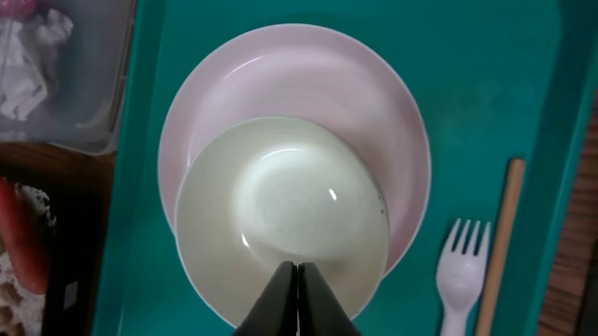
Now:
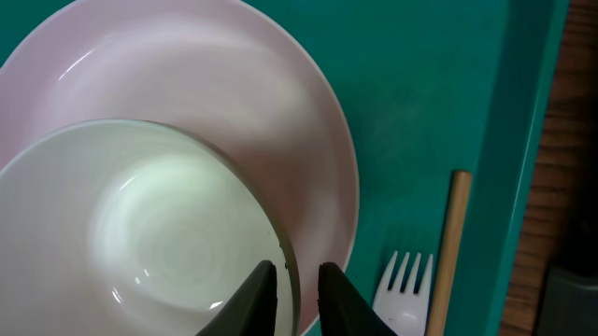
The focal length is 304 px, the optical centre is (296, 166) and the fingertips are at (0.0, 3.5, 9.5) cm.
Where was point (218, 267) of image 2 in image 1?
[320, 223]
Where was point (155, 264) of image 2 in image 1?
[274, 220]
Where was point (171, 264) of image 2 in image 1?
[286, 220]
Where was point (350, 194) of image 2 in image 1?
[423, 171]
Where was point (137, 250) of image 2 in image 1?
[262, 209]
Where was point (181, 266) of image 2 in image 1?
[293, 221]
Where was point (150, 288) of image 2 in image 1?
[269, 237]
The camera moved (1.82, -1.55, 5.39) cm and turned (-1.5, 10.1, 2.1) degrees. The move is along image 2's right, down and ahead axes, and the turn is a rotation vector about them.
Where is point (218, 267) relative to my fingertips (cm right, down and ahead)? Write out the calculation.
Match in image 1: (320, 223)
Lens distortion: small
With the camera's turn undone = (320, 223) rotated by (1.5, -10.1, -2.1) degrees = (268, 215)
Disparity in y = 215 - 267 = -52 px
Pixels from centre = 215 - 166 = 49 px
Depth = (focal length * move down - pixels from centre * move ahead) / disparity = (304 * (-1.55) - 49 * 5.39) / (-52) = (-471.2 - 264.11) / (-52) = -735.31 / (-52) = 14.1 cm
Right of the camera = (x - centre x) * depth / focal length = (218 - 296) * 14.1 / 304 = -3.6 cm
Down from the camera = (y - centre y) * depth / focal length = (267 - 166) * 14.1 / 304 = 4.7 cm
Offset = (right, down, depth) - fingertips = (-3.6, 4.7, 14.1) - (0.0, 3.5, 9.5) = (-3.6, 1.2, 4.6) cm
Would the fingertips close on that exact spot? no
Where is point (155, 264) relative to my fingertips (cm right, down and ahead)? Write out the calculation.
Match in image 1: (274, 220)
Lens distortion: small
With the camera's turn undone = (274, 220) rotated by (1.5, -10.1, -2.1) degrees = (221, 215)
Disparity in x = 221 - 155 = 66 px
Pixels from centre = 221 - 296 = -75 px
Depth = (focal length * move right - pixels from centre * move ahead) / disparity = (304 * 1.82 - (-75) * 5.39) / 66 = (553.28 - (-404.25)) / 66 = 957.53 / 66 = 14.5 cm
Right of the camera = (x - centre x) * depth / focal length = (155 - 296) * 14.5 / 304 = -6.7 cm
Down from the camera = (y - centre y) * depth / focal length = (264 - 166) * 14.5 / 304 = 4.7 cm
Offset = (right, down, depth) - fingertips = (-6.7, 4.7, 14.5) - (0.0, 3.5, 9.5) = (-6.7, 1.2, 5.0) cm
Would the fingertips close on that exact spot? no
